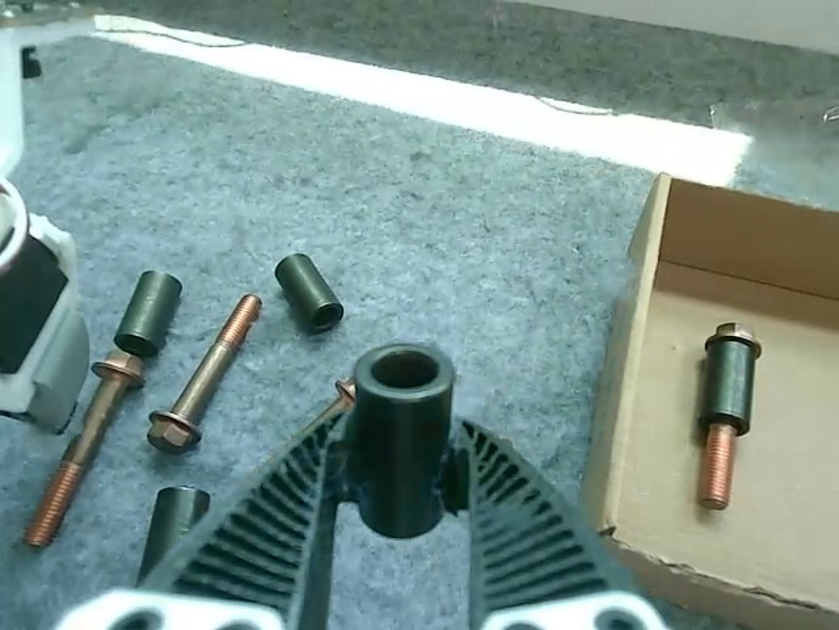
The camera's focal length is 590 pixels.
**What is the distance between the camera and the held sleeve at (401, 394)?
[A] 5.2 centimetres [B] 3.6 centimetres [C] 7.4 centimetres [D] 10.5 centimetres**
[D] 10.5 centimetres

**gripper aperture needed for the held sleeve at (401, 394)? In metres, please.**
0.020 metres

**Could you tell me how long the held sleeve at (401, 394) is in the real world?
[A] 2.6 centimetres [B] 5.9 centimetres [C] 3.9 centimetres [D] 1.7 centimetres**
[C] 3.9 centimetres

